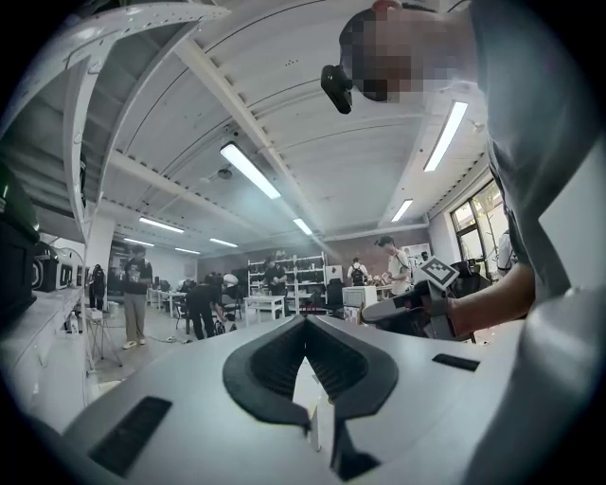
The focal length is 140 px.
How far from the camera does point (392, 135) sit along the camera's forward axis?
1506 mm

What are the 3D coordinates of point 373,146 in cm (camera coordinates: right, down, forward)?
(100.5, -142.5, 172.9)

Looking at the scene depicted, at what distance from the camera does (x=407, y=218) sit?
13.774 feet

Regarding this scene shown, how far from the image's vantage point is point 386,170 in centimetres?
221.1

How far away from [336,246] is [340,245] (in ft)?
0.419

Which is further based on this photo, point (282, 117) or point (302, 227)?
point (302, 227)

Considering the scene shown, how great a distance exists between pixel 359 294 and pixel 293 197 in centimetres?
233.7

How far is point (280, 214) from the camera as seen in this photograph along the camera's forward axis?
12.464ft

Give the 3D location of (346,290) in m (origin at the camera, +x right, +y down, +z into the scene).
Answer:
(0.600, 0.672, 1.970)

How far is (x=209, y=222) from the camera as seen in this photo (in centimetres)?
364.9

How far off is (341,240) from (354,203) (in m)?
1.532

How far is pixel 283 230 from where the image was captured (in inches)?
195.96

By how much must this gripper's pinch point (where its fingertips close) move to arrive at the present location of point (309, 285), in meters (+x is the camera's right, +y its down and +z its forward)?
(0.140, 1.281, 4.351)

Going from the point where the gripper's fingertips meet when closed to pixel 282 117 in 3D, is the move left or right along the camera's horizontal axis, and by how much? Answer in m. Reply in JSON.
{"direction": "left", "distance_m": 0.259}

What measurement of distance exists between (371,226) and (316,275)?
243.5 centimetres

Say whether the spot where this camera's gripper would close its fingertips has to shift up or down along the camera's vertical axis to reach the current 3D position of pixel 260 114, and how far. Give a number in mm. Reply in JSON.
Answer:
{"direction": "up", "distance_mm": 1508}

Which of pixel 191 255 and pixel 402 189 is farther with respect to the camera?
pixel 191 255

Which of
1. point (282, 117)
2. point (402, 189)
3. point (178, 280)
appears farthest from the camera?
point (178, 280)

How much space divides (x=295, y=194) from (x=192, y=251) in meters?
4.399

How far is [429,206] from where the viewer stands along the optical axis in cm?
359.7

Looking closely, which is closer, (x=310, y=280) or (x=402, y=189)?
(x=402, y=189)

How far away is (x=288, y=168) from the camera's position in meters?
2.142

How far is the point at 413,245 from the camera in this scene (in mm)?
4077

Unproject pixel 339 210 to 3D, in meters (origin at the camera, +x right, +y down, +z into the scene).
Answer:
(0.939, -0.894, 3.733)

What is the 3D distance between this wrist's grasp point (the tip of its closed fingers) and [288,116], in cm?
193.9

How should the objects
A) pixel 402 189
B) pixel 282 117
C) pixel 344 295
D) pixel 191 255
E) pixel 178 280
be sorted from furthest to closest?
pixel 191 255
pixel 178 280
pixel 402 189
pixel 344 295
pixel 282 117

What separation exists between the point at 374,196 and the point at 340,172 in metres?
1.296
